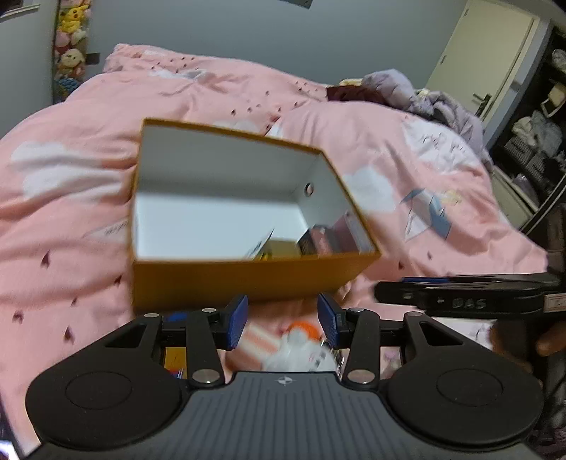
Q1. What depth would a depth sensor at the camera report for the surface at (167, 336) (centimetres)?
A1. 8.6 cm

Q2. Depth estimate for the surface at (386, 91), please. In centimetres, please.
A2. 70.6 cm

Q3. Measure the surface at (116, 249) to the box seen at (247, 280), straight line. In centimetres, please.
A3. 15.7 cm

